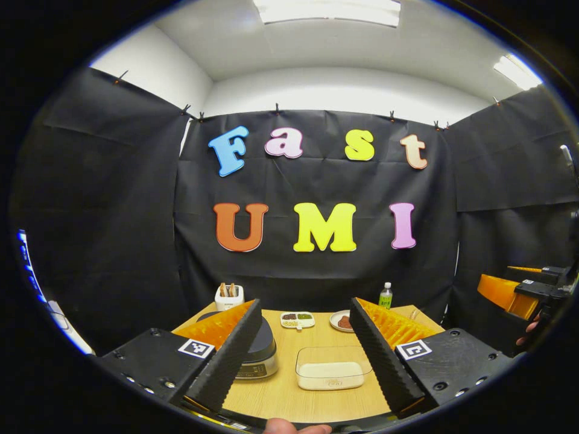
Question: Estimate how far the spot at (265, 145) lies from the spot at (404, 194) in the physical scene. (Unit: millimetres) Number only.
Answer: 936

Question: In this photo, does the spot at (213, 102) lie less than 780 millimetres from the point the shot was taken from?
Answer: No.

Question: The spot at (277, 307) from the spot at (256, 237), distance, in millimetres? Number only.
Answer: 481

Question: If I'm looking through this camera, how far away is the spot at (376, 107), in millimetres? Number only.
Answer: 1138

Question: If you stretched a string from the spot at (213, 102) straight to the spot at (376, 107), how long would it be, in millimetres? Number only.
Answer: 1321

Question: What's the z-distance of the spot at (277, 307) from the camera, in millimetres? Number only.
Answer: 1001

